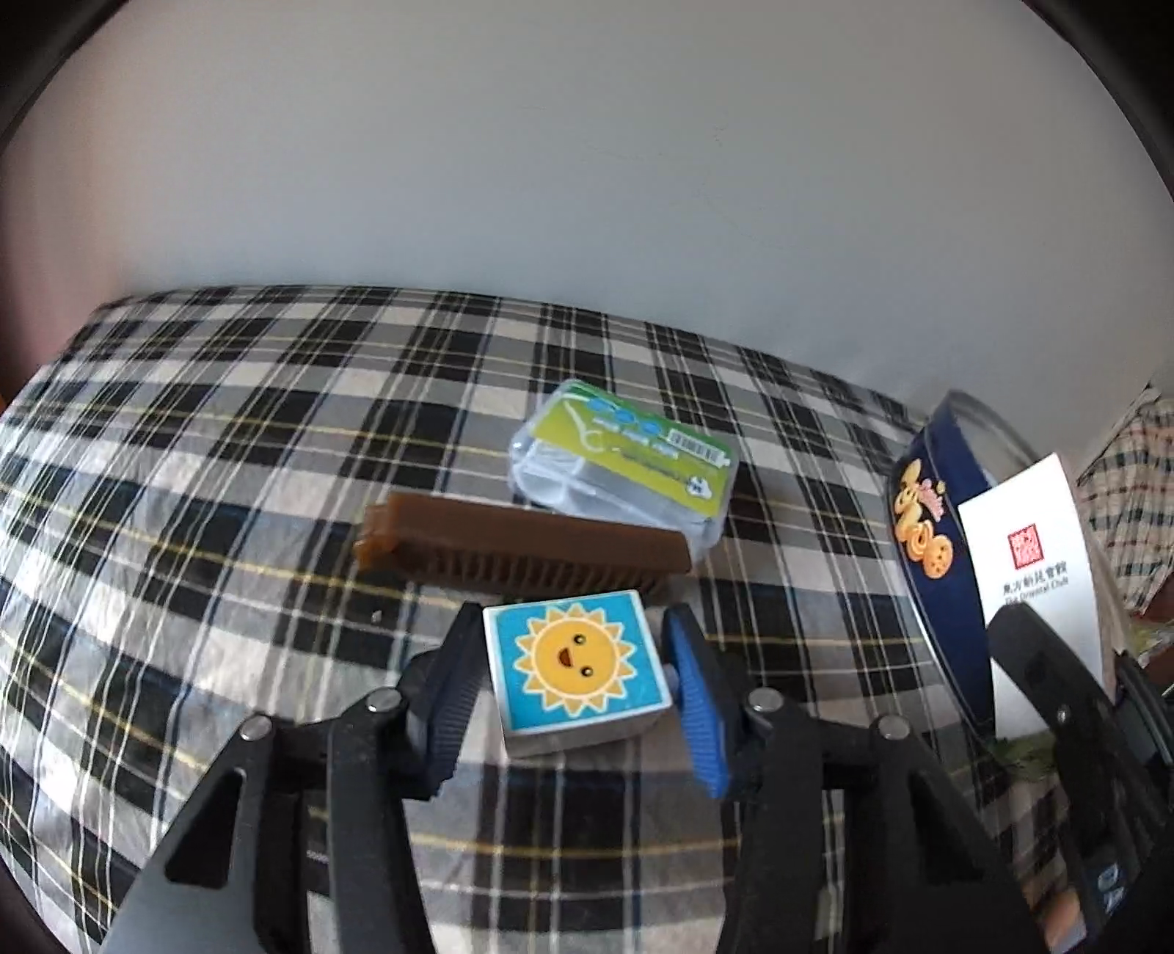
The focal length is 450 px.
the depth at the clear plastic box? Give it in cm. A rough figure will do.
15 centimetres from the camera.
